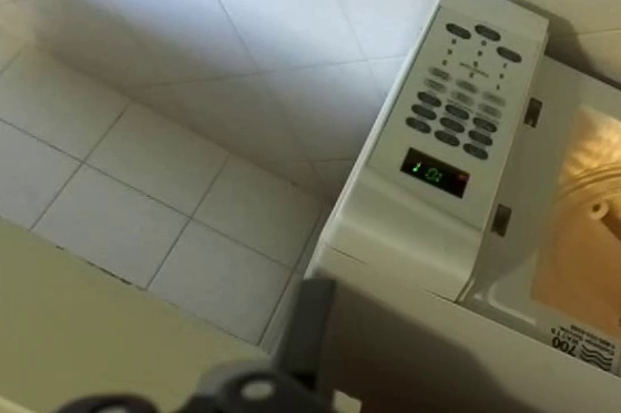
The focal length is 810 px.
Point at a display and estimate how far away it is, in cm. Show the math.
Pixel: (423, 166)
Endpoints: (405, 159), (465, 187)
Apparent size = sqrt((465 - 405)^2 + (187 - 159)^2) = 66 px
Actual size ≈ 3.8 cm
Distance = focal length * actual size / apparent size = 810 * 3.8 / 66 = 46.6 cm
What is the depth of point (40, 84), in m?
0.775
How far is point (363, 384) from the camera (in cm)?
54.3
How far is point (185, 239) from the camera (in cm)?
75.1
